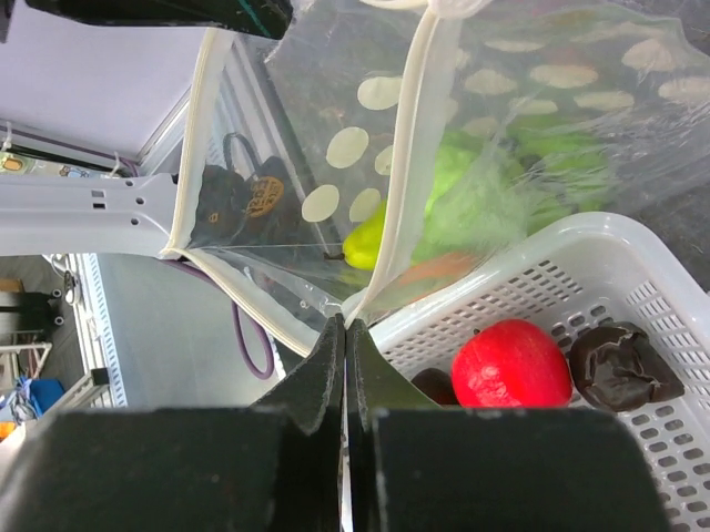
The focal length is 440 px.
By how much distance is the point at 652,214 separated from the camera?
30.4 cm

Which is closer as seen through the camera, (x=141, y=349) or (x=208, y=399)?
(x=208, y=399)

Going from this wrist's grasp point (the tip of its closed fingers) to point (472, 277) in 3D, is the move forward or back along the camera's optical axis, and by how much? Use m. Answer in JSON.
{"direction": "forward", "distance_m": 0.120}

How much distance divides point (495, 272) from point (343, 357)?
0.178m

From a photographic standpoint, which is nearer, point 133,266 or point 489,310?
point 489,310

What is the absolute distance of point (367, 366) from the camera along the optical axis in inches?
3.86

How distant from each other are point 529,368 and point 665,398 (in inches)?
3.02

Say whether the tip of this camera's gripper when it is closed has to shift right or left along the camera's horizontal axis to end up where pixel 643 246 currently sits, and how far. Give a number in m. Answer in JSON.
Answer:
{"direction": "right", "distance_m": 0.150}

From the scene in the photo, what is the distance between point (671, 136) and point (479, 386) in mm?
215

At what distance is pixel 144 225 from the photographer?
342 millimetres

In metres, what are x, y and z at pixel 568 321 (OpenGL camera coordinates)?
(0.163, -0.042, -0.326)

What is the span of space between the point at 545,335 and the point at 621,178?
0.126 m

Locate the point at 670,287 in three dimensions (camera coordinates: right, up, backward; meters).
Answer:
(0.157, -0.010, -0.212)

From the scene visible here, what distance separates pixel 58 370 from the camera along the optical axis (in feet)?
9.613

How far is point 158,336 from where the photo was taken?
0.660 m

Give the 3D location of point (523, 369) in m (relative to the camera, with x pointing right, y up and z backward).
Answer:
(0.108, -0.065, -0.274)

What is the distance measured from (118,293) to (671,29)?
79.4cm

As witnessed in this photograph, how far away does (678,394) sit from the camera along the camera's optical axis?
25.6 cm

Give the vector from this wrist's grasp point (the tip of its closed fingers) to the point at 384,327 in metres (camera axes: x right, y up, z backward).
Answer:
(0.024, -0.021, -0.154)

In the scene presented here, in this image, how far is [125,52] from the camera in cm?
56.3

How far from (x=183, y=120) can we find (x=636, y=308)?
0.628 m

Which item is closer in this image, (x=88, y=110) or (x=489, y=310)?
(x=489, y=310)

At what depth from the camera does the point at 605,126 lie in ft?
0.970

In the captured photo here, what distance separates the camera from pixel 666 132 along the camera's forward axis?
0.963 feet

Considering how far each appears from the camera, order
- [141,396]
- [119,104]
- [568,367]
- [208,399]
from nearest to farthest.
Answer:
[568,367] < [208,399] < [119,104] < [141,396]

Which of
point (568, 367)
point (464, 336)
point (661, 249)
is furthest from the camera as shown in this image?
point (464, 336)

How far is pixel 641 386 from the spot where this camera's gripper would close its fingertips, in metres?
0.207
